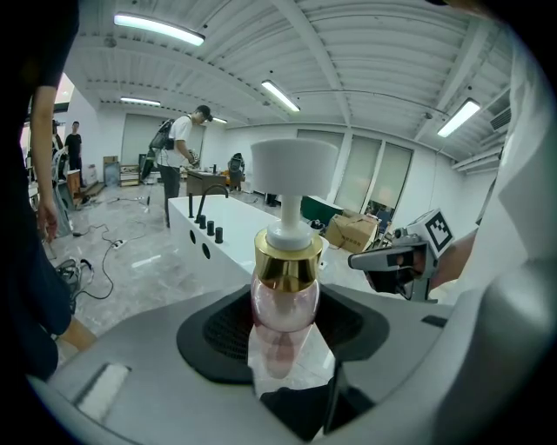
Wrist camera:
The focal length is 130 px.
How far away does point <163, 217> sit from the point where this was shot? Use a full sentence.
Point <163, 217> lies at roughly 1.76 m from the camera.
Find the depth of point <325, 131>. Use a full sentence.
Point <325, 131> appears at a camera distance of 3.39 m.
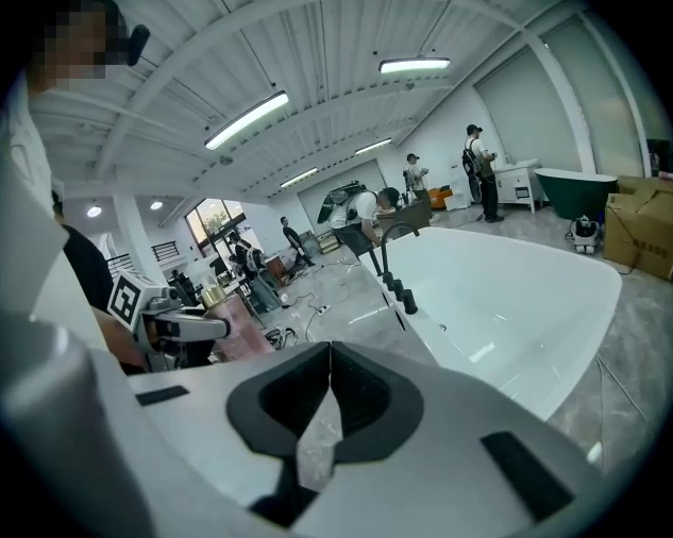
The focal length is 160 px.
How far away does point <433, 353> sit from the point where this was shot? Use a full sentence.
Point <433, 353> lies at roughly 0.37 m from the camera.
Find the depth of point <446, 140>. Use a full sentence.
Point <446, 140> appears at a camera distance of 2.97 m.
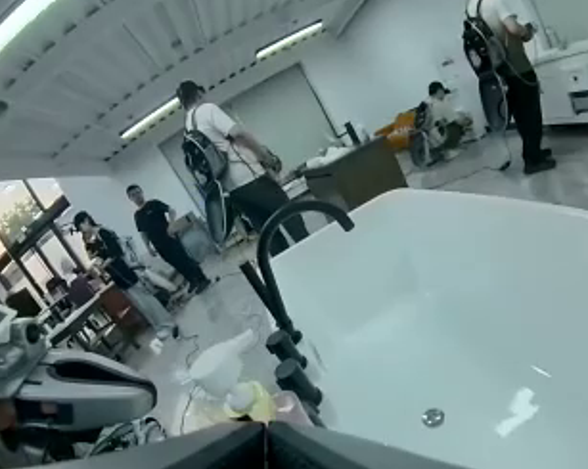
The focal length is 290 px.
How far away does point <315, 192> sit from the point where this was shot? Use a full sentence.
Point <315, 192> lies at roughly 2.54 m from the camera.
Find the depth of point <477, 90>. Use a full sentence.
Point <477, 90> appears at a camera distance of 3.30 m.
